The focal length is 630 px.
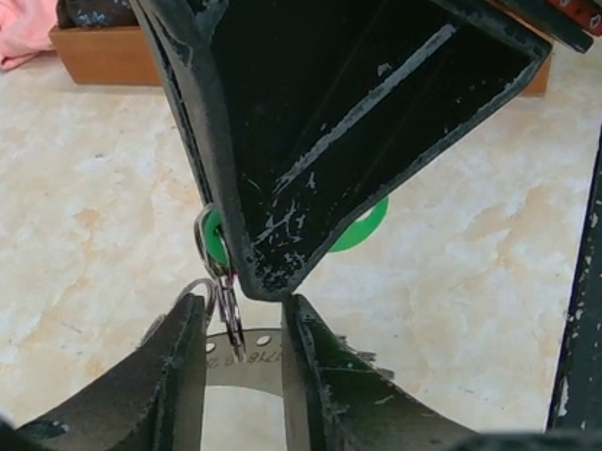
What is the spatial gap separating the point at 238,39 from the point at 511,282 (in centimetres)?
23.6

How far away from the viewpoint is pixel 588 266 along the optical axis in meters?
0.298

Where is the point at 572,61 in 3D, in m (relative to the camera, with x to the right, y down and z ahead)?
(0.160, -0.098, 0.388)

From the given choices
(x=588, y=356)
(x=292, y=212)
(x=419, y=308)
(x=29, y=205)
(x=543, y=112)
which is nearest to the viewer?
(x=292, y=212)

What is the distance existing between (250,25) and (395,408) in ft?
0.201

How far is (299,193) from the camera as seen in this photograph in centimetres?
12.8

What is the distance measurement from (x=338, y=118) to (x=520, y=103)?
29.2cm

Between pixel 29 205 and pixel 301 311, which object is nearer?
pixel 301 311

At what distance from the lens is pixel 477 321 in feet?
0.957

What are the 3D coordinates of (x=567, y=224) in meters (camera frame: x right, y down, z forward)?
(0.128, -0.001, 0.316)

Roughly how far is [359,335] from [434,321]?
0.035 m

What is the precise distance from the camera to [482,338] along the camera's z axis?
286 mm

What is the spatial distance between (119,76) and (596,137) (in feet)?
1.073

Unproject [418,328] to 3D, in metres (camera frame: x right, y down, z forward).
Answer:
(0.053, 0.048, 0.295)

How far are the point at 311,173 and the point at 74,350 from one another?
0.246m

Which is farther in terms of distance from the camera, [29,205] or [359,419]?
[29,205]

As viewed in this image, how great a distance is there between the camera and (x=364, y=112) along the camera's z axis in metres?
0.112

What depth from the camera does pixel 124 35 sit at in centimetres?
43.5

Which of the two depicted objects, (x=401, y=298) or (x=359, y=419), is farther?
(x=401, y=298)

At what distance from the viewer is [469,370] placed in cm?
27.8

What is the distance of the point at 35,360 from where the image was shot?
326mm

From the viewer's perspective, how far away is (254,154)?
0.382ft

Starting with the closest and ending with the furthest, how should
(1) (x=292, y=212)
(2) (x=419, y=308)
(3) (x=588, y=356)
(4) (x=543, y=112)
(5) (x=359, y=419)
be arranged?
(5) (x=359, y=419)
(1) (x=292, y=212)
(3) (x=588, y=356)
(2) (x=419, y=308)
(4) (x=543, y=112)
